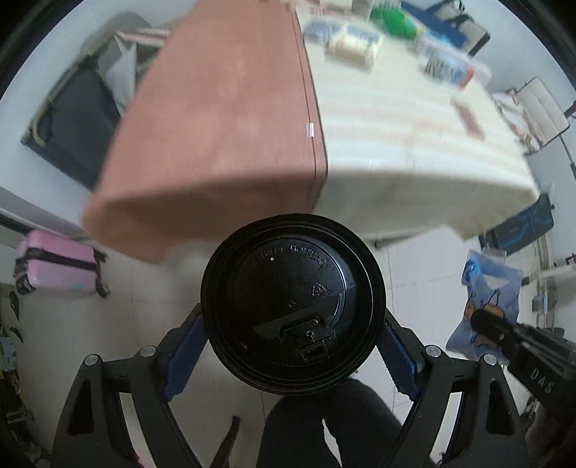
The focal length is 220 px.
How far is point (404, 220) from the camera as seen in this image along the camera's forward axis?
0.328 m

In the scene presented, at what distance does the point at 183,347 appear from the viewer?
7.7 cm

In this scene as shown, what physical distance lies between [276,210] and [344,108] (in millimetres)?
142

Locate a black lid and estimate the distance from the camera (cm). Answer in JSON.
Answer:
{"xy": [293, 306], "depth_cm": 10.0}

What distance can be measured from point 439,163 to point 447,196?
62 mm

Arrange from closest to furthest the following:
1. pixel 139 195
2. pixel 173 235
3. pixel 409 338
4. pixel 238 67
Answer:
pixel 409 338
pixel 139 195
pixel 238 67
pixel 173 235

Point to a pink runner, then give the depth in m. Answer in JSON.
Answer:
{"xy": [222, 117], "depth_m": 0.204}

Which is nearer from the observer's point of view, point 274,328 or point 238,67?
point 274,328

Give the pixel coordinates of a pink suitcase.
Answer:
(55, 265)

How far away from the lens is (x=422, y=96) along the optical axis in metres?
0.235

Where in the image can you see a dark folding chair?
(76,119)

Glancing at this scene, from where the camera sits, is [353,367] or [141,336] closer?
[353,367]

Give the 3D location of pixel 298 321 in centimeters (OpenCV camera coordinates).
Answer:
(0.5, 4.1, 9.8)

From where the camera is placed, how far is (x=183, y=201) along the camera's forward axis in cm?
20.3

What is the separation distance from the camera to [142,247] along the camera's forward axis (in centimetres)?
28.8

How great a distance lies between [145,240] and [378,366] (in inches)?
36.85

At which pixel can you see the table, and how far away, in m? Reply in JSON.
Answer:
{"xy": [397, 141], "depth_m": 0.206}

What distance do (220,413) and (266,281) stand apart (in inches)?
38.70

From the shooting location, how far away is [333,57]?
0.244 metres

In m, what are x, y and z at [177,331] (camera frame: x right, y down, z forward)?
(-0.049, 0.043, 0.084)

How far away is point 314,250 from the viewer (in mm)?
106

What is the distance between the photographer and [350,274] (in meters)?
0.103
